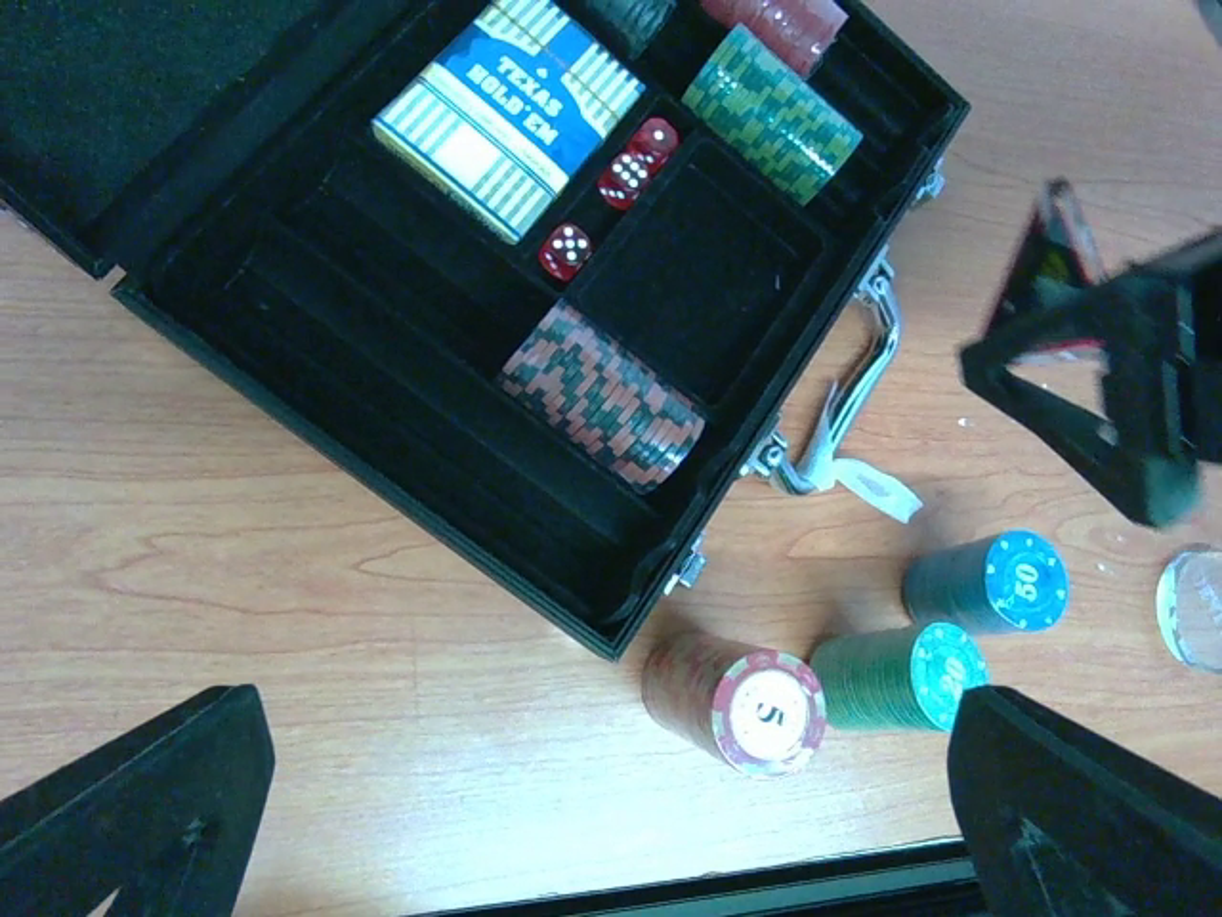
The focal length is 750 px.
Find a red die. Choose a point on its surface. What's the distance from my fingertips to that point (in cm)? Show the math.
Where the fingertips would meet: pixel (610, 731), depth ≈ 9.5 cm
Red die: pixel (566, 249), depth ≈ 28.8 cm
Ahead = object depth - fingertip depth = 28.8 - 9.5 = 19.3 cm
Right of the fingertips ≈ -1.6 cm
Down from the fingertips ≈ -11.7 cm
Total distance = √(ahead² + right² + down²) = √(19.3² + (-1.6)² + (-11.7)²) = 22.6 cm
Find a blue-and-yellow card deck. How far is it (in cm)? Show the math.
Position in the image: (503, 119)
Edge pixels: (443, 53), (579, 168)
Size in pixels = √((579 - 443)² + (168 - 53)²) = 178 px
True size ≈ 6.4 cm
Depth = focal length · true size / size in pixels = 750 · 6.4 / 178 = 27.0 cm
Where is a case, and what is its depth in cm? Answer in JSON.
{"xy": [188, 144], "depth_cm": 23.4}
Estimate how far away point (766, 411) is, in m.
0.289
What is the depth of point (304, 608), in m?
0.266
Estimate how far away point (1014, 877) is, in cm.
8.1
